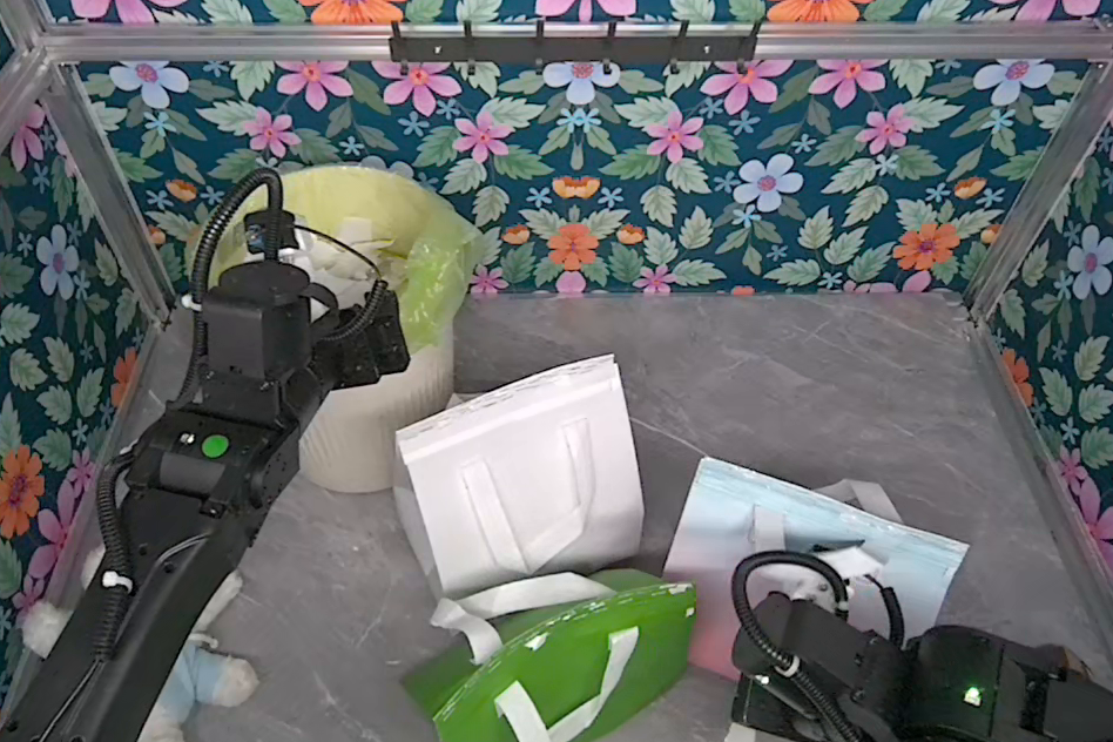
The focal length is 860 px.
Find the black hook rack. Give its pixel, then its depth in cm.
(467, 49), 93.5 cm
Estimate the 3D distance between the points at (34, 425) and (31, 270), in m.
0.18
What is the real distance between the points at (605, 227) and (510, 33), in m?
0.31
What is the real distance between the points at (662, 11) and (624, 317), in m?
0.42
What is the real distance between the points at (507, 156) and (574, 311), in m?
0.25
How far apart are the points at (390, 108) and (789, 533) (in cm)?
66.7
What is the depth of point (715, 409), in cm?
111.9
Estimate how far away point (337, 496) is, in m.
1.03
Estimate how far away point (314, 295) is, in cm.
56.5
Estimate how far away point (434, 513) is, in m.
0.81
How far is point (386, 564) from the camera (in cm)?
97.3
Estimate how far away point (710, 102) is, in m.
1.03
